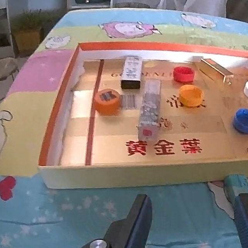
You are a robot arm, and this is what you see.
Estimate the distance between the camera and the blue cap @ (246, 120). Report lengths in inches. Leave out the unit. 9.6
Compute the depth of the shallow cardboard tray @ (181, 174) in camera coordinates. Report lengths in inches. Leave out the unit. 7.5
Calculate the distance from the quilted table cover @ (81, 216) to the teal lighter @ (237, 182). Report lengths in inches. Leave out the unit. 5.5
